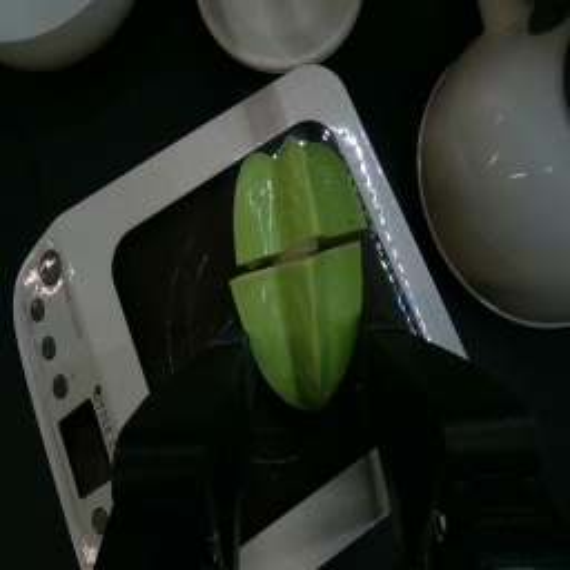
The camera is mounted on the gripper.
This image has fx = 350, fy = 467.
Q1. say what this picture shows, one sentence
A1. A green starfruit, cut across into two pieces, sits on a white digital scale with black gripper jaws on either side of its lower end.

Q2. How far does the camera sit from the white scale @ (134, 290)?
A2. 16.0 cm, roughly.

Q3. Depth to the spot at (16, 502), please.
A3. About 16.3 cm from the camera.

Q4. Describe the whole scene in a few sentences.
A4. A dimly lit, dark surface holds a tilted white scale with a dark weighing area, buttons and a small display on its left side. A glossy green starfruit split into two pieces lies on it, with black gripper fingers reaching in from the bottom. Parts of white, rounded dishes or vessels show along the top and right edges.

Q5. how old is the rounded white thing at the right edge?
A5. Can't tell its age from the photo.

